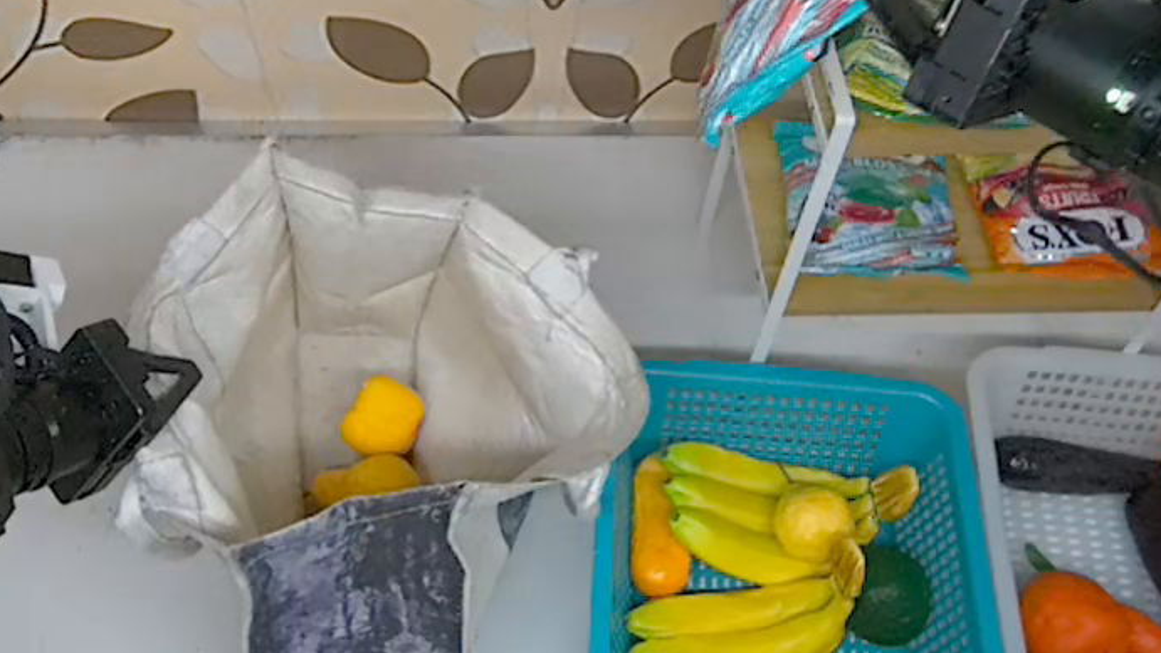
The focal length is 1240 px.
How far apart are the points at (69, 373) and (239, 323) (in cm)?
17.1
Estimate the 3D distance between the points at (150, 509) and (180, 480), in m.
0.027
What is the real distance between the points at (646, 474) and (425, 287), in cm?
22.1
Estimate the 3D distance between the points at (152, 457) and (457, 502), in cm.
18.4
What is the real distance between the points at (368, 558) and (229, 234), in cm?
23.1
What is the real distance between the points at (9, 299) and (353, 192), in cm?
22.1
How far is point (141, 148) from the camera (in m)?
1.223
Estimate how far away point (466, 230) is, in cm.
83.4
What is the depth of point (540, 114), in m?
1.264
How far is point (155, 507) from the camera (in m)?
0.702
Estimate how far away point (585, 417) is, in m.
0.861
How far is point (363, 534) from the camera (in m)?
0.715
